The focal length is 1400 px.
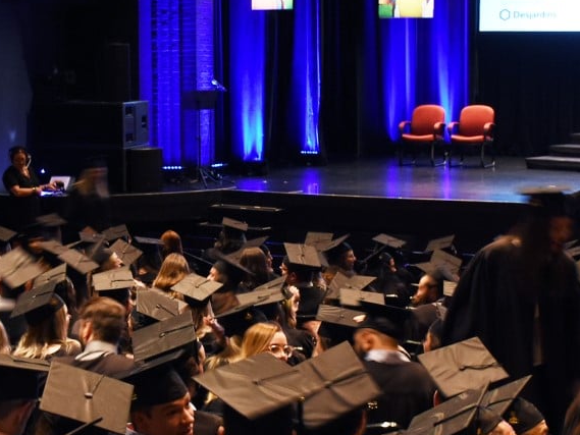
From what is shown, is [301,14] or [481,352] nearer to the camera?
[481,352]

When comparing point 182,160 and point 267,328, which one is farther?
point 182,160

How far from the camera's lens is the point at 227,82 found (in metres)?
19.0

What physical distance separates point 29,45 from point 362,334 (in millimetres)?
11523

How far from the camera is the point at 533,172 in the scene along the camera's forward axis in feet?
58.5

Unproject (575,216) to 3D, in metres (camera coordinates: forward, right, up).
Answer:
(10.86, 2.23, 0.01)

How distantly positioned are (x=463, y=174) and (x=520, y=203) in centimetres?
330

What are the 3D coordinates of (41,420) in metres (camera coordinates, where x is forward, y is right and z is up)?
(3.92, -0.70, -0.57)

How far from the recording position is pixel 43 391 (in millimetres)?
4235

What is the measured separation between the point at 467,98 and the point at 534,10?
176 centimetres

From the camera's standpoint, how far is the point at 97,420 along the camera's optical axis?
378 cm

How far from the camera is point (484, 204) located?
14.4m

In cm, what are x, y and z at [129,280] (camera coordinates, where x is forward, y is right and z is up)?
(811, -93, -37)

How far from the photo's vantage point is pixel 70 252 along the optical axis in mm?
9015

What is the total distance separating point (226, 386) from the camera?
156 inches

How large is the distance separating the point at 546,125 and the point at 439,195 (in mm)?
5619

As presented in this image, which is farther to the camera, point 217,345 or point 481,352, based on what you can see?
point 217,345

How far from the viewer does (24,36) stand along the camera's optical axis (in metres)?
16.7

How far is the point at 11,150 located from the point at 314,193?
337cm

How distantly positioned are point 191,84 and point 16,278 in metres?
10.1

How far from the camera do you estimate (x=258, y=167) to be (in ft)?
60.5

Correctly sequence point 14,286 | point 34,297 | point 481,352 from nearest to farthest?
point 481,352 → point 34,297 → point 14,286

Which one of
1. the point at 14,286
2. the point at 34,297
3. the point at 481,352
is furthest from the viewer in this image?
the point at 14,286
